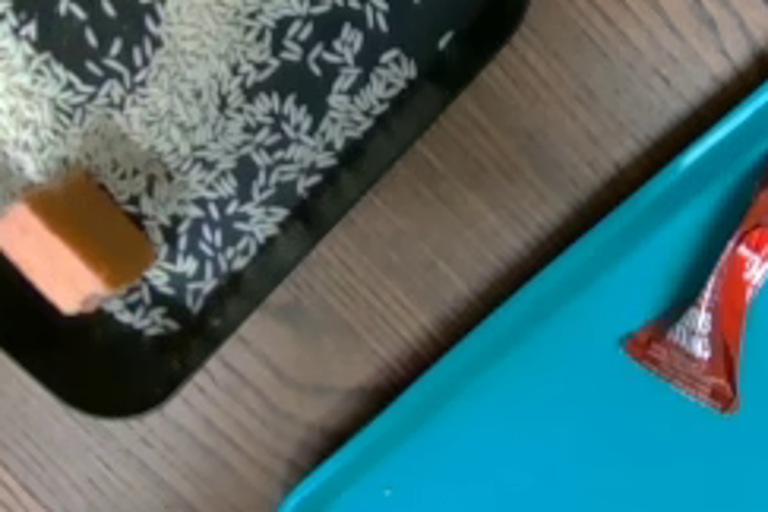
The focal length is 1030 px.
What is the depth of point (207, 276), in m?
0.324
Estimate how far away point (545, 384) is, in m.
0.318
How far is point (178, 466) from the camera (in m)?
0.344
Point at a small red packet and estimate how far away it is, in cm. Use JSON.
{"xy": [687, 352], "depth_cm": 29.1}
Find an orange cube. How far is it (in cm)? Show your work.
Pixel: (67, 235)
Endpoints: (27, 196), (121, 290)
Size in pixels = √((121 − 27)² + (290 − 196)²) = 133 px
True size ≈ 3.7 cm
Depth = focal length × true size ÷ size in pixels = 1030 × 3.7 ÷ 133 = 28.7 cm
